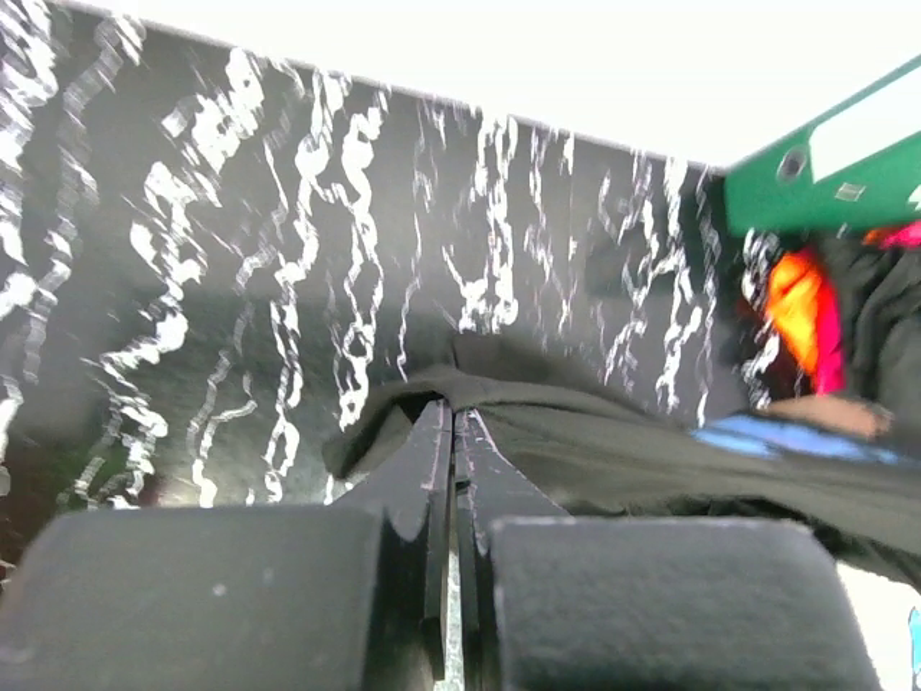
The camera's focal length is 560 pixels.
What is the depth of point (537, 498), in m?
0.091
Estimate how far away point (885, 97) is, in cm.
47.1
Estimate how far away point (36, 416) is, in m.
0.400
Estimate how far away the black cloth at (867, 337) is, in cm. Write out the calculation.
Actual size: about 15.5 cm
Edges: (867, 245), (867, 398)
Size in the image = 398 - 245 = 153 px
Distance = focal length * actual size / size in the image = 560 * 15.5 / 153 = 56.7 cm
